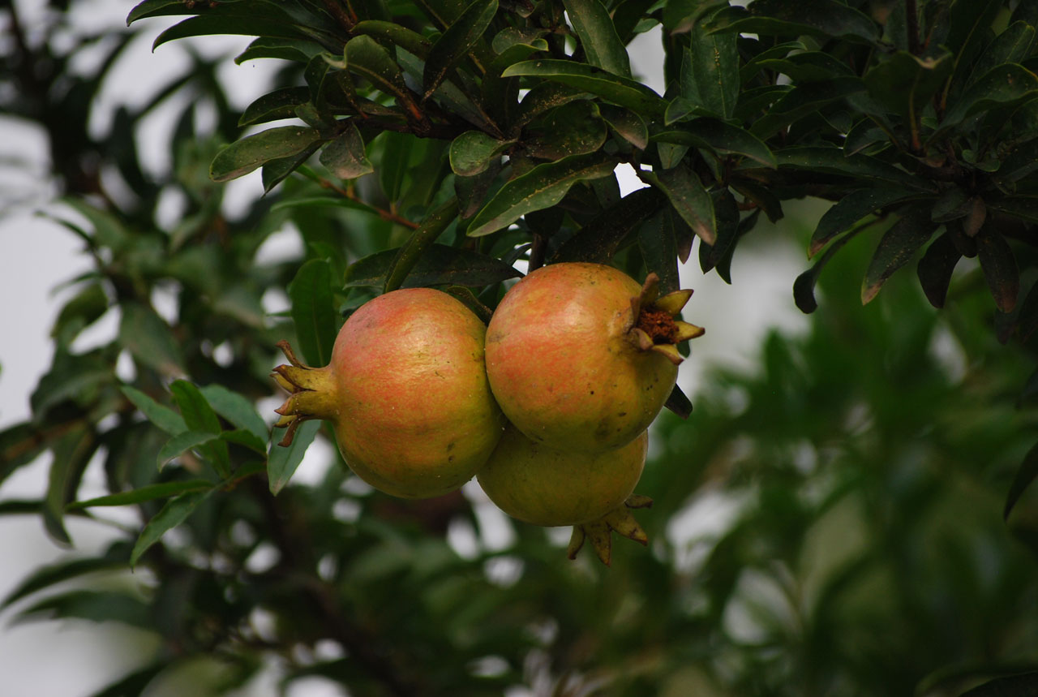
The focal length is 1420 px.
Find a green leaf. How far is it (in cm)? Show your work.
Location: (433, 269)
Edge pixels: (345, 273), (518, 271)
Size in the image = sqrt((518 - 345)^2 + (273 - 271)^2) = 173 px
True size: about 6.1 cm
Distance = focal length * true size / size in the image = 1420 * 6.1 / 173 = 50.1 cm
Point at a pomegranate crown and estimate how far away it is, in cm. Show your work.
Location: (660, 320)
Edge pixels: (645, 277), (675, 364)
Size in the image = sqrt((675 - 645)^2 + (364 - 277)^2) = 92 px
True size: about 2.9 cm
Distance = focal length * true size / size in the image = 1420 * 2.9 / 92 = 44.8 cm
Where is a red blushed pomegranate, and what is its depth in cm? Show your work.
Location: (403, 393)
Edge pixels: (285, 344), (490, 452)
Size in the image = sqrt((490 - 285)^2 + (452 - 344)^2) = 232 px
True size: about 7.5 cm
Distance = focal length * true size / size in the image = 1420 * 7.5 / 232 = 45.9 cm
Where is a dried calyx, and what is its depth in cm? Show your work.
Location: (302, 393)
Edge pixels: (288, 342), (291, 444)
Size in the image = sqrt((291 - 288)^2 + (444 - 342)^2) = 102 px
True size: about 3.4 cm
Distance = focal length * true size / size in the image = 1420 * 3.4 / 102 = 47.3 cm
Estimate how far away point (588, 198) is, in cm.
49.7
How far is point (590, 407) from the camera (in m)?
0.438
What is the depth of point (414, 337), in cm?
45.5
